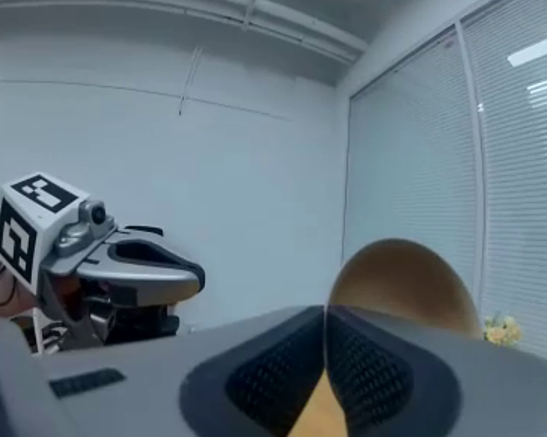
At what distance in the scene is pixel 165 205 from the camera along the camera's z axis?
1652 mm

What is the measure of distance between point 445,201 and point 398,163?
1.339ft

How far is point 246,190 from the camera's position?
5.799 feet

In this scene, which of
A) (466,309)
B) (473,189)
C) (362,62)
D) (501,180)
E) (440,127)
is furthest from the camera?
(362,62)

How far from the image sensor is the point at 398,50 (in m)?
1.12

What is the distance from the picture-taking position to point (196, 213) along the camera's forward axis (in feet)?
5.57

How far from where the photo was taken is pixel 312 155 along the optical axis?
188.1cm

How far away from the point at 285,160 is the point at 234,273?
0.98 m

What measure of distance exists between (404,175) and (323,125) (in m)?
1.03

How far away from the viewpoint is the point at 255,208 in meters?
1.78

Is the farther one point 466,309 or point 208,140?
point 208,140

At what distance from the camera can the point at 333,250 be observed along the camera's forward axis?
6.096 ft

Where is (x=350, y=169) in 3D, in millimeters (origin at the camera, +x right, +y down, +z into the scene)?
(595, -383, 1677)

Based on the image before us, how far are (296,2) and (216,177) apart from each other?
6.088ft

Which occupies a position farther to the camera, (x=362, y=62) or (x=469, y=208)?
(x=362, y=62)

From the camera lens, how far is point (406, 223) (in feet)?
3.65

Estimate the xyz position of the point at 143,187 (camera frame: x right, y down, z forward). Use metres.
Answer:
(-0.954, -0.207, 1.617)

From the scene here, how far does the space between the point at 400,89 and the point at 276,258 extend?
1.51 meters

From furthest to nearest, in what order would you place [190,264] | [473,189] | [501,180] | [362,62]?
[362,62] → [473,189] → [501,180] → [190,264]

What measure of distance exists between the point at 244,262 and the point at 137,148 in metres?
1.17

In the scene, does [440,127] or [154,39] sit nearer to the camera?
[440,127]

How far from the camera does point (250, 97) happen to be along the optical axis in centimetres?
178.8

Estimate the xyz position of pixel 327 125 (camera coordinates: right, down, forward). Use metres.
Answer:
(0.475, -0.848, 1.922)
